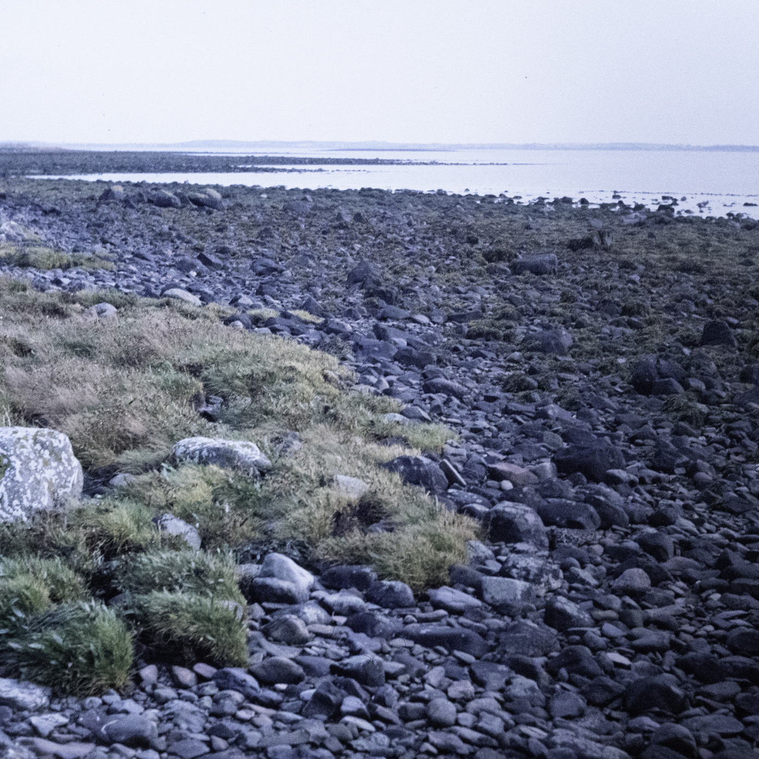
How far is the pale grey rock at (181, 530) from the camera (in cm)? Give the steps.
Endpoints: (153, 520), (200, 548)
Actual size ≈ 39.0 cm
Size in pixels = √((200 − 153)² + (548 − 520)²) = 55 px
Focal length ≈ 750 px
Depth = focal length × actual size ÷ size in pixels = 750 × 39.0 ÷ 55 = 531.8 cm
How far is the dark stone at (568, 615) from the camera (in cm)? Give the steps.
Endpoints: (546, 602), (593, 625)
Actual size ≈ 34.1 cm
Size in pixels = √((593 − 546)² + (625 − 602)²) = 52 px
Depth = focal length × actual size ÷ size in pixels = 750 × 34.1 ÷ 52 = 491.8 cm
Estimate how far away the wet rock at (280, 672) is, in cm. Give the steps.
Endpoints: (248, 670), (303, 670)
Actual size ≈ 29.9 cm
Size in pixels = 303 − 248 = 55 px
Depth = focal length × actual size ÷ size in pixels = 750 × 29.9 ÷ 55 = 407.7 cm
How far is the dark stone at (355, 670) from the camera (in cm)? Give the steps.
Endpoints: (330, 667), (384, 671)
Actual size ≈ 30.2 cm
Size in pixels = √((384 − 330)² + (671 − 667)²) = 54 px
Depth = focal length × actual size ÷ size in pixels = 750 × 30.2 ÷ 54 = 419.4 cm
